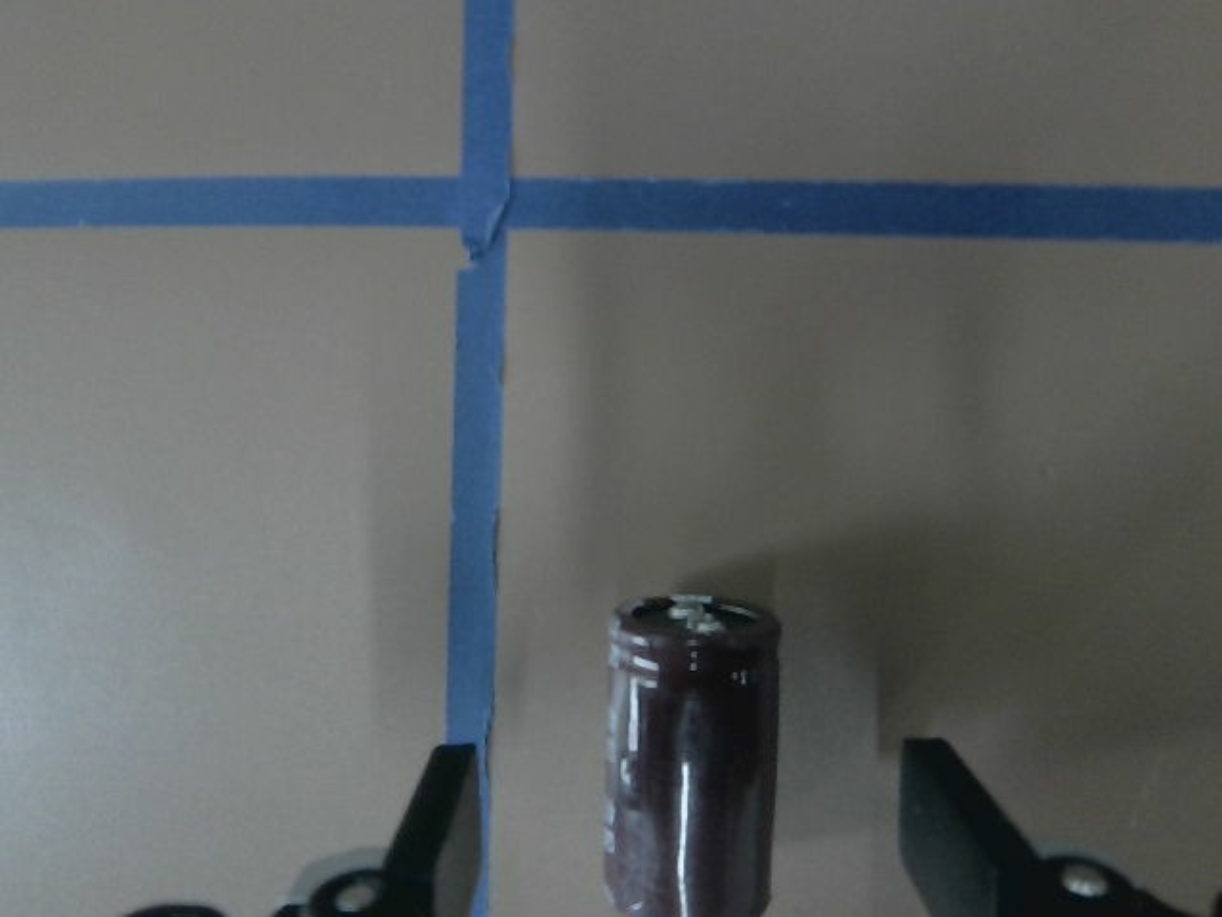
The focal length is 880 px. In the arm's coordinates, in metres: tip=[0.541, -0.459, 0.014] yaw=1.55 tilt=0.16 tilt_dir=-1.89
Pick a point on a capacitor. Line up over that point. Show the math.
Capacitor: at (694, 658)
Where the gripper would land: (684, 778)
Gap right in the picture ≈ 0.002 m
Gap up in the picture ≈ 0.026 m
Picture right, in the arm's axes = (cos(yaw), sin(yaw)) = (cos(1.55), sin(1.55)) = (0.021, 1.000)
Picture up, in the arm's axes = (-sin(yaw), cos(yaw)) = (-1.000, 0.021)
Move = gap right · picture right + gap up · picture up = 0.002 · (0.021, 1.000) + 0.026 · (-1.000, 0.021) = (-0.026, 0.003) m
New position = tip + move = (0.541, -0.459) + (-0.026, 0.003) = (0.515, -0.456) m
Distance to move = √((-0.026)² + 0.003²) = 0.026 m
Lined up already (within 0.02 m)? 0.026 ≥ 0.02, so no
